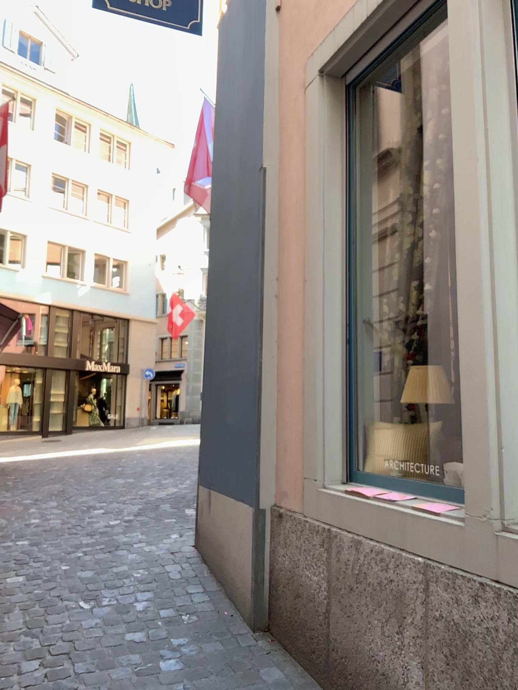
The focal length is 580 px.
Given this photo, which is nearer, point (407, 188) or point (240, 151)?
point (407, 188)

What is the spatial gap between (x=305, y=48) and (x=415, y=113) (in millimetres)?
680

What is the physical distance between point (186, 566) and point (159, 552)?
0.30 meters

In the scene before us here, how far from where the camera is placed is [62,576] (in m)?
3.48

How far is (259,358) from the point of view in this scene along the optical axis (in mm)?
3164

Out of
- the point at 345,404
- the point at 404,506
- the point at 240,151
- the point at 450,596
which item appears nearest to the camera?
the point at 450,596

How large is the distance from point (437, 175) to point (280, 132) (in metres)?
0.91

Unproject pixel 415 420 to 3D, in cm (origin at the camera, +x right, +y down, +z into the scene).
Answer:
(71, 35, 267)

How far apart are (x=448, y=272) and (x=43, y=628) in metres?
2.58

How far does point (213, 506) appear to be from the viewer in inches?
141

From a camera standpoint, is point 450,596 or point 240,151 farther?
point 240,151

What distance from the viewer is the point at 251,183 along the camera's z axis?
3.47 metres

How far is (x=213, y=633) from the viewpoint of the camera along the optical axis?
2875mm

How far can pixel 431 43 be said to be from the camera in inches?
104

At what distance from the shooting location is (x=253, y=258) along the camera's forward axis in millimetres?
3367

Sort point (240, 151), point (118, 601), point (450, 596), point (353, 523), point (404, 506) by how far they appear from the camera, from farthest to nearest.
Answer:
point (240, 151) > point (118, 601) > point (353, 523) > point (404, 506) > point (450, 596)

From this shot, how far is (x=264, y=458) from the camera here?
305cm

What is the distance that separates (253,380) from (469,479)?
5.31ft

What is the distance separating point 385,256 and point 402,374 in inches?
24.2

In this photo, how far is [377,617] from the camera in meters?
2.11

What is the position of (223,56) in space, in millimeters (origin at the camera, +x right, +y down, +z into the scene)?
(-254, -2010, 4090)

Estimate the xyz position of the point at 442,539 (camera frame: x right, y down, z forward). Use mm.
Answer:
(585, 629, 1870)

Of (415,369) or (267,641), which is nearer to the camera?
(415,369)
